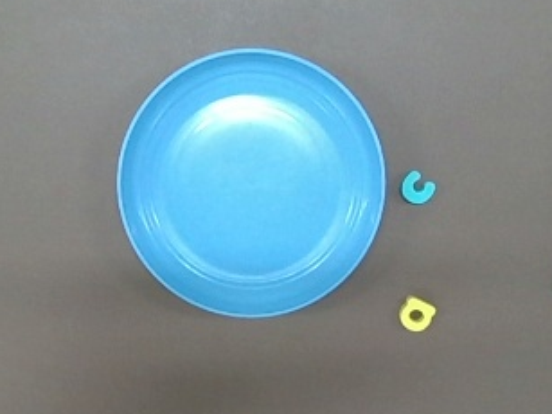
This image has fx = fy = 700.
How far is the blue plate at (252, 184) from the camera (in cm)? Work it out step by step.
True span ≈ 19.9 cm
Edge pixels: (251, 49), (251, 317)
Apparent span = 317 − 49 = 268 px
Depth = focal length × true span / apparent span = 700 × 19.9 / 268 = 52.0 cm
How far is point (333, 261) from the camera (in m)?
0.539
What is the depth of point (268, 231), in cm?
54.4
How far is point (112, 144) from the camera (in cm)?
53.5
